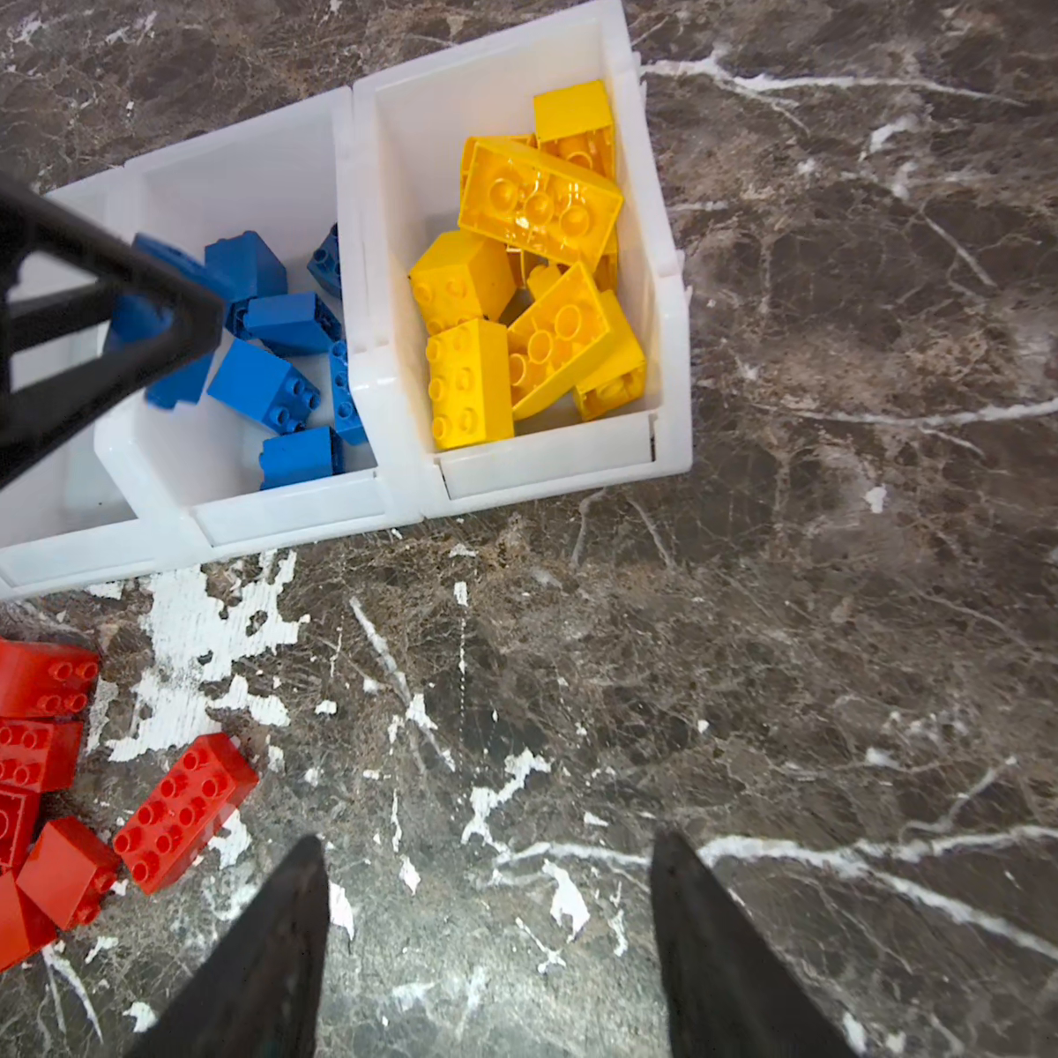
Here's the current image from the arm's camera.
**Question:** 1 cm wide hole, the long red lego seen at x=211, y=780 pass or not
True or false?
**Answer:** False.

